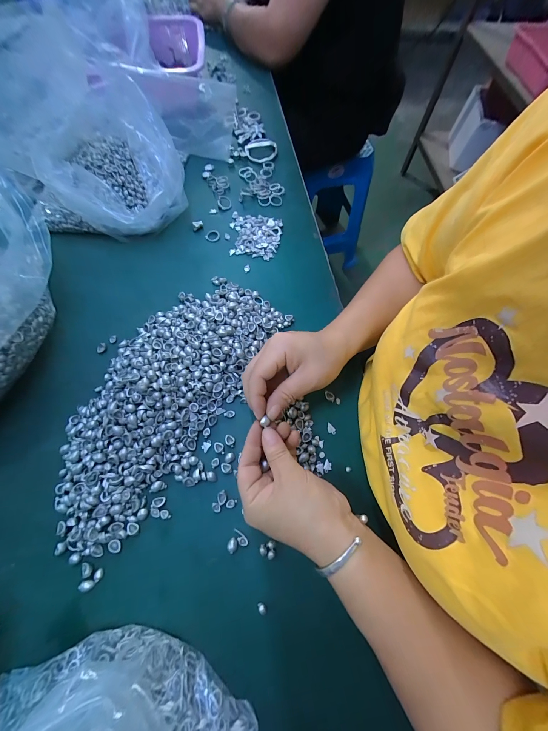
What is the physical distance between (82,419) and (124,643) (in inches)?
8.32

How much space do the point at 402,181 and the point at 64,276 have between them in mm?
1612

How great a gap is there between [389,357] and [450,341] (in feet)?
0.180

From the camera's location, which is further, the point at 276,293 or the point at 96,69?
the point at 96,69

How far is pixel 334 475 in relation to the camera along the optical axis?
300 millimetres

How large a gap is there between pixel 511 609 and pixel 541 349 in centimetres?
13.0

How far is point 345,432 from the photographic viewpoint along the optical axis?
32.0cm

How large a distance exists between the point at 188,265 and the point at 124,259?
0.095 meters

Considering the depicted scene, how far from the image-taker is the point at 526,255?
15.0 centimetres

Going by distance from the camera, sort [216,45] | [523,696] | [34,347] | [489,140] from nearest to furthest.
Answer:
[523,696], [34,347], [216,45], [489,140]

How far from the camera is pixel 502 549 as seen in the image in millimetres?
142

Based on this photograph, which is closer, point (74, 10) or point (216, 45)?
point (74, 10)

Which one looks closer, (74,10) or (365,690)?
(365,690)

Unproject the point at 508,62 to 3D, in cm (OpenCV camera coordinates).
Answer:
(70.1, -90.8, 82.9)

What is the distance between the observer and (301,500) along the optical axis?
0.210 m

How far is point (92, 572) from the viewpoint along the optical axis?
26.0 cm

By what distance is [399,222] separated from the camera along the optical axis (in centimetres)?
150.2

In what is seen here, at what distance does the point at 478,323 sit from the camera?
0.183 metres

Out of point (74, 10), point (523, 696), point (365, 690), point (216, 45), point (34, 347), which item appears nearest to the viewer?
point (523, 696)

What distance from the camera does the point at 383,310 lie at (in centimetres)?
28.8

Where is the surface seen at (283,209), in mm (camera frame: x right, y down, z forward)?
(15, -254, 451)

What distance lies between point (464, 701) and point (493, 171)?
0.347 meters

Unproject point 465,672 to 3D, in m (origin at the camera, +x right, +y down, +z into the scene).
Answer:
(0.124, 0.199, 0.180)
